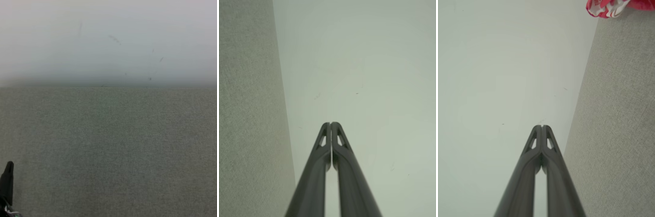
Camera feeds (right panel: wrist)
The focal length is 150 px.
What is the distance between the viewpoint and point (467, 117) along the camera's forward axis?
440 mm

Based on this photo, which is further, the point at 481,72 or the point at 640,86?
the point at 481,72

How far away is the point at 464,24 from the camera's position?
38.8cm

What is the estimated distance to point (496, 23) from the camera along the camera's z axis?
1.310 ft

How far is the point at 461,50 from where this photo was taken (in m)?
0.407

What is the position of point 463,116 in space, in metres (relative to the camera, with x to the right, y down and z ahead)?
(-0.250, 0.025, 0.440)

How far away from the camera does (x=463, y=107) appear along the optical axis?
0.438m

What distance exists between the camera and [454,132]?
0.447 meters

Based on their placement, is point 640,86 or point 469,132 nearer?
point 640,86

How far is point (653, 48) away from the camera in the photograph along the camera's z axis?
0.169 meters

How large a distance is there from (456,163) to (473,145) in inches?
3.79

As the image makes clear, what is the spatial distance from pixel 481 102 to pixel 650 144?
16.82 inches

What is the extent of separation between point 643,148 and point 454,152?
510 millimetres

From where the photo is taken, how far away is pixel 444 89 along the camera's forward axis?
43.6 cm

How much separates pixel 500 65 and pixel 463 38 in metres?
0.119

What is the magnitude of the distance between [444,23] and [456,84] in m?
0.165

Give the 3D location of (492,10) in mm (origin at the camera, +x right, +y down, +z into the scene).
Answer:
(-145, -265, 395)

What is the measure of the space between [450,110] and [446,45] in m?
0.187

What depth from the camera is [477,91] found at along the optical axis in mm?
442

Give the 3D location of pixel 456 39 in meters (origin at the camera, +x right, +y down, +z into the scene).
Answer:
(-0.247, -0.189, 0.398)
